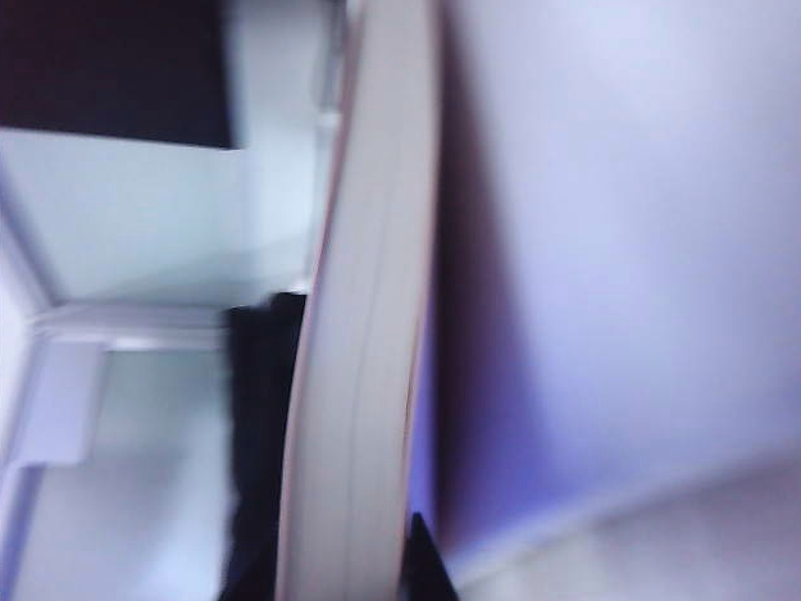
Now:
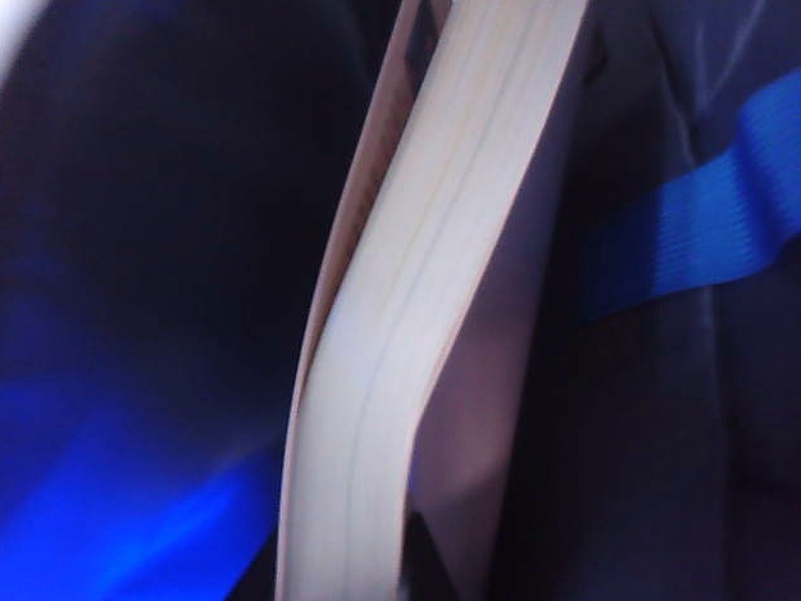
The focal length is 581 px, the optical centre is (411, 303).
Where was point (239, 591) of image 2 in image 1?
on the gripper
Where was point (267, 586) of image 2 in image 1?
on the gripper
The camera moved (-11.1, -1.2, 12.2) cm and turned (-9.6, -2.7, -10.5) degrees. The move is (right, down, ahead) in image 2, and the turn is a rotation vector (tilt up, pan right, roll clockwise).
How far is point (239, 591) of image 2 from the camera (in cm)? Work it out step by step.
In image 1: it moves with the camera, so can't triangulate
Depth ≈ 7.9 cm
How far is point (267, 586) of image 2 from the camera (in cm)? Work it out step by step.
In image 1: it moves with the camera, so can't triangulate
Depth ≈ 8.0 cm
